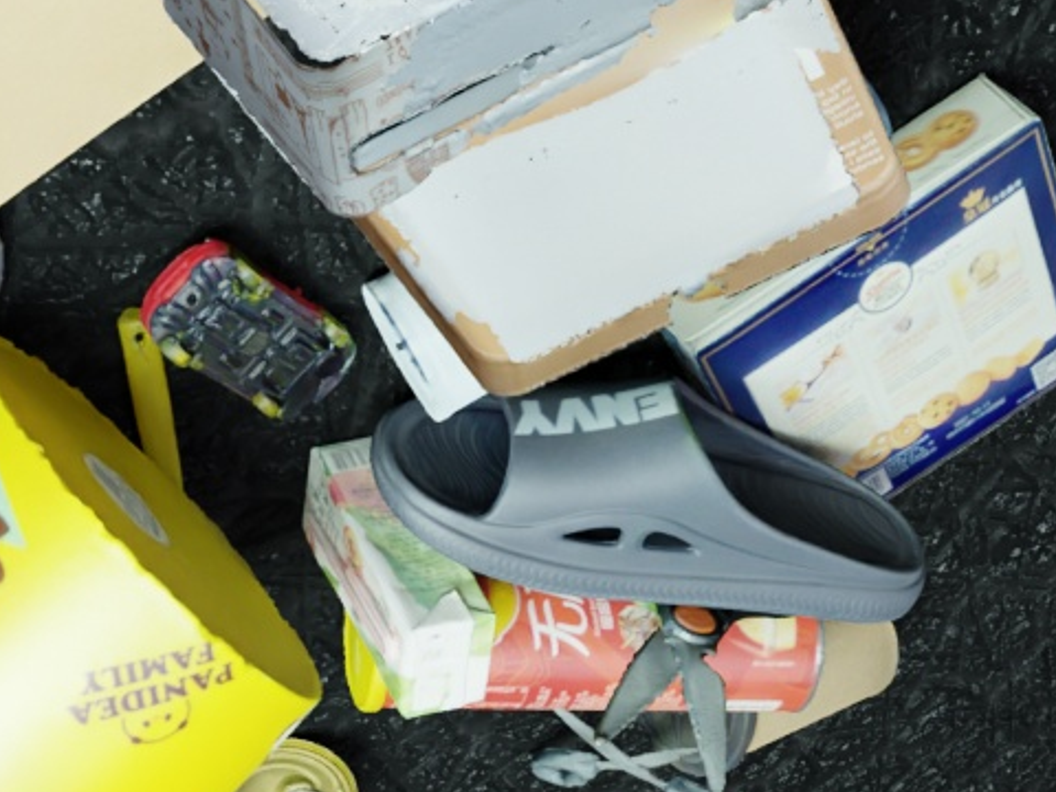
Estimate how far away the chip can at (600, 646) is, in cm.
94.1
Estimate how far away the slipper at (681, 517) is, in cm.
87.0
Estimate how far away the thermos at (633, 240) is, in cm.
82.2
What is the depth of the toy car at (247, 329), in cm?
80.2
